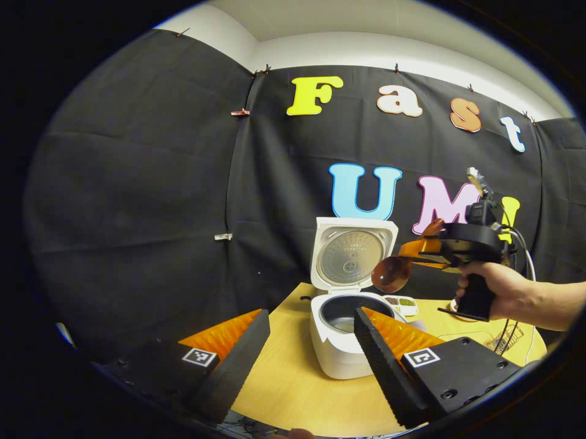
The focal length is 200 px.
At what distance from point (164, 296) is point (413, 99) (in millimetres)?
1577

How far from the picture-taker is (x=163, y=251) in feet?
2.15

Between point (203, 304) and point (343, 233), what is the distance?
0.81 meters

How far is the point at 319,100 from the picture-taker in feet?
2.73

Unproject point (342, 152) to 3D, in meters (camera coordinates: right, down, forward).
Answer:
(0.226, -0.358, 0.837)

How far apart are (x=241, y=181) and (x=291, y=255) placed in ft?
1.66

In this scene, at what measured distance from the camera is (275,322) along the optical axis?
1.919 ft

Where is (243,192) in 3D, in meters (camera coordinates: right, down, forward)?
(-0.255, -0.159, 0.977)

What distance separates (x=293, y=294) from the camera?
0.81 metres

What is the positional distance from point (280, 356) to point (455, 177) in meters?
1.07

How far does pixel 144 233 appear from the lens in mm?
572

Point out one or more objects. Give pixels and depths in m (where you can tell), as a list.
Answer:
- light wooden worktop (290, 391)
- white rice cooker (345, 342): 0.299 m
- wire rack (506, 338)

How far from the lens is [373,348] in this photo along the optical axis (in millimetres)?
83

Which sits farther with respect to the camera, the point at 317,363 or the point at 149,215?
the point at 149,215

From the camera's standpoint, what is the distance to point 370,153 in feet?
2.62

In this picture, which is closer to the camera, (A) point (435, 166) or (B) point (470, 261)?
(B) point (470, 261)

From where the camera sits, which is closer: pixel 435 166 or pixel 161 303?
pixel 161 303

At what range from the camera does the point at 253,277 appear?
1.03 meters
